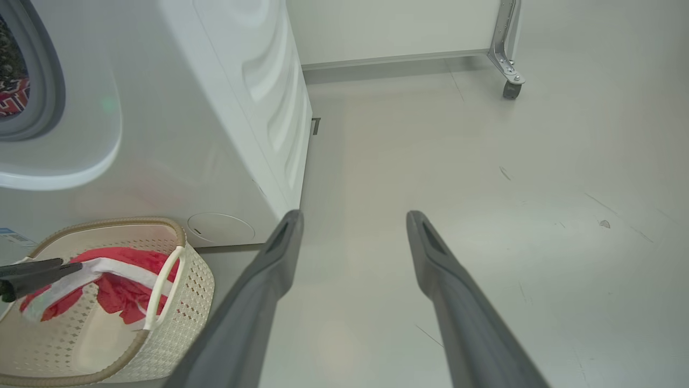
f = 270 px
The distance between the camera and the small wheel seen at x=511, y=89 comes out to 683 mm.
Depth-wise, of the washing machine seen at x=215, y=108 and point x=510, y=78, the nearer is the washing machine seen at x=215, y=108.
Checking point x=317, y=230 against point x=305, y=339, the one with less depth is point x=305, y=339.
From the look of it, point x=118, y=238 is 408 mm from the camera.
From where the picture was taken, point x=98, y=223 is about 390 mm away.
